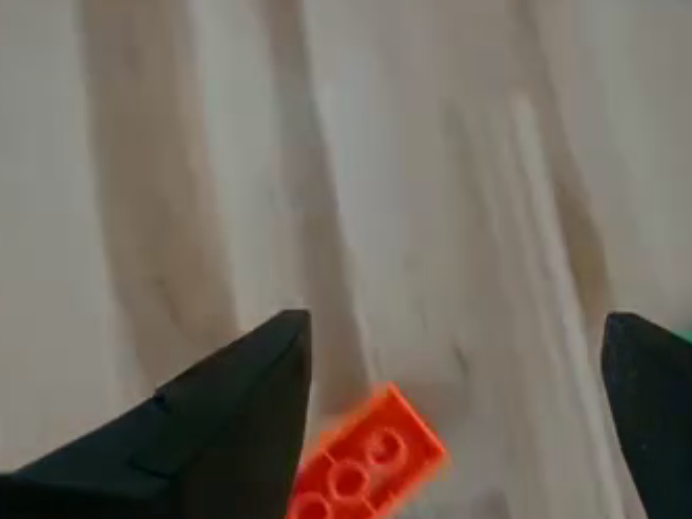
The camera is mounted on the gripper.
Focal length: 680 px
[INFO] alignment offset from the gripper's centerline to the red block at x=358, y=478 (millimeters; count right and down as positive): (-27, 104)
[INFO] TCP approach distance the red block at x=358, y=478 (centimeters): 9.2
